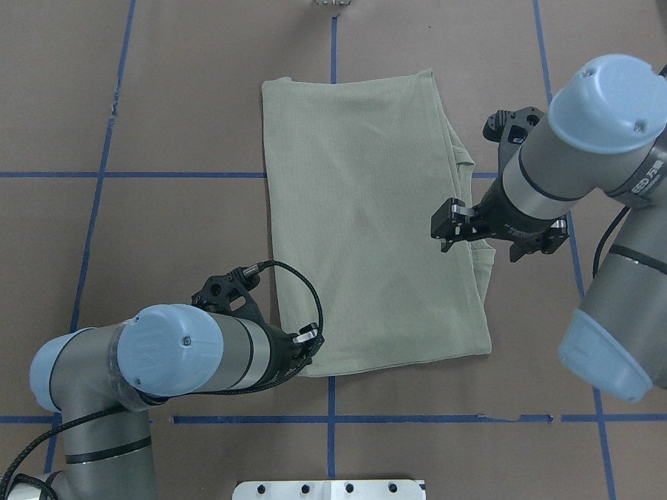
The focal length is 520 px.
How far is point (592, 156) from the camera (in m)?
0.401
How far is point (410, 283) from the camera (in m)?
0.824
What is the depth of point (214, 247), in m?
0.853
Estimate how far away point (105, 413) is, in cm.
46.1
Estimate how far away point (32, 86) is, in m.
0.956
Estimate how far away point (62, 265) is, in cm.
83.1
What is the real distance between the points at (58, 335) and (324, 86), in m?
0.605
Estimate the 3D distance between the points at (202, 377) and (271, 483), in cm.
35.3
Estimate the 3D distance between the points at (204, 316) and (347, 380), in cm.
37.2
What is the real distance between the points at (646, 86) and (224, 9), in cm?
86.4
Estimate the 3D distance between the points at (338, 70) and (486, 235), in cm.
53.0
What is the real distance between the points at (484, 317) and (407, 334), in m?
0.124
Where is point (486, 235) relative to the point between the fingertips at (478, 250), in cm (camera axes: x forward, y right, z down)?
-8.6, -1.3, -1.9
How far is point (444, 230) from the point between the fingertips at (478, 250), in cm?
9.3
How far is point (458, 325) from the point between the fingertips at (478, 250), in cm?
16.3
